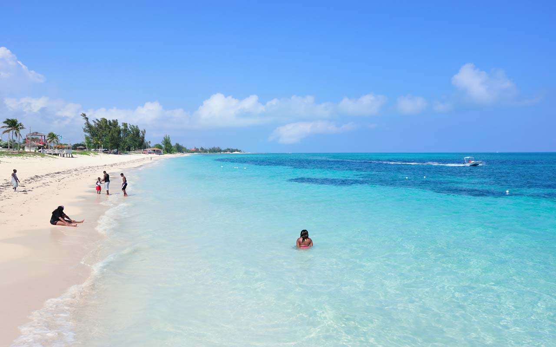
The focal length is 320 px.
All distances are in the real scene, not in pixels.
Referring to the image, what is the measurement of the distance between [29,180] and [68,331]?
29.2 meters

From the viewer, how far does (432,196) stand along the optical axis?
2716cm

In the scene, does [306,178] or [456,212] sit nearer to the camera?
[456,212]

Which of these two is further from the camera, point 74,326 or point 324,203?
point 324,203

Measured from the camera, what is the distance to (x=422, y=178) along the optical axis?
46.1 m

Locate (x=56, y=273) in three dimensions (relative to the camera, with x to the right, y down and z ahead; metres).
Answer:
(-5.92, 2.69, 8.54)

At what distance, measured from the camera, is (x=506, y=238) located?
13781 mm

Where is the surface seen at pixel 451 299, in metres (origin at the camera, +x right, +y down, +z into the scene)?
(4.35, 3.17, 8.03)

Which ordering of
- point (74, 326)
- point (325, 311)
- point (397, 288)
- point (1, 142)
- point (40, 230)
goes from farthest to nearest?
1. point (1, 142)
2. point (40, 230)
3. point (397, 288)
4. point (325, 311)
5. point (74, 326)

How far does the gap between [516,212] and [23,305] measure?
24.4 meters

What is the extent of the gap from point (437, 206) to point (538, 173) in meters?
47.7

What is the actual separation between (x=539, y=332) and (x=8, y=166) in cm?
4927

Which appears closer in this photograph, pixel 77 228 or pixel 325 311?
pixel 325 311

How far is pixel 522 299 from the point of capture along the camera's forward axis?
26.6 feet

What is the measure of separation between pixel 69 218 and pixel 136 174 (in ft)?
108

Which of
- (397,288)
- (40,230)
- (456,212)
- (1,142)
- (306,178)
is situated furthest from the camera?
(1,142)

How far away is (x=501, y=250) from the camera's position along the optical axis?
12.0 metres

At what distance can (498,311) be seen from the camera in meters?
7.50

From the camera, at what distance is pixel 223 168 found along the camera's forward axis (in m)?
70.7

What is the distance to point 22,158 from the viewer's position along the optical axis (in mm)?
50281

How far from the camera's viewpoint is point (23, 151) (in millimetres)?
65375

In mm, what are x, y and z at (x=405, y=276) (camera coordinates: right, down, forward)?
(3781, 3049, 9438)

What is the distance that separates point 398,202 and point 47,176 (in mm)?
34428
